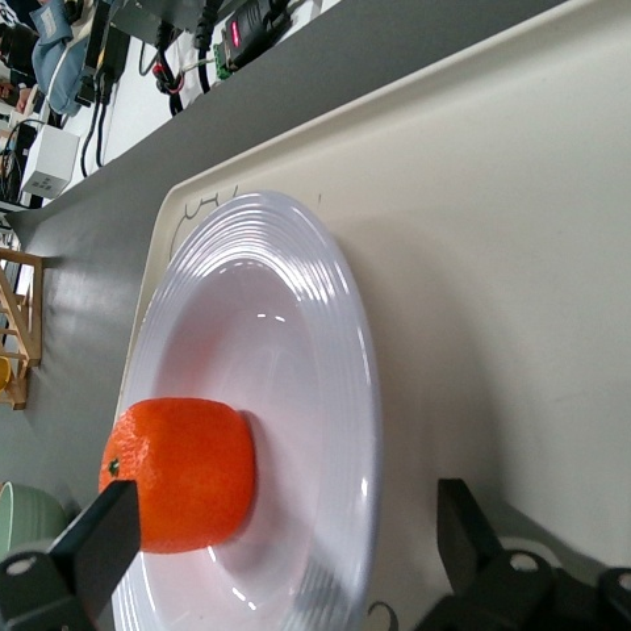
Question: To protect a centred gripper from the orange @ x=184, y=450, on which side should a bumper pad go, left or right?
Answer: left

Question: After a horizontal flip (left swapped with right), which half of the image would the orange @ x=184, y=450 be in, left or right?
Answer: right

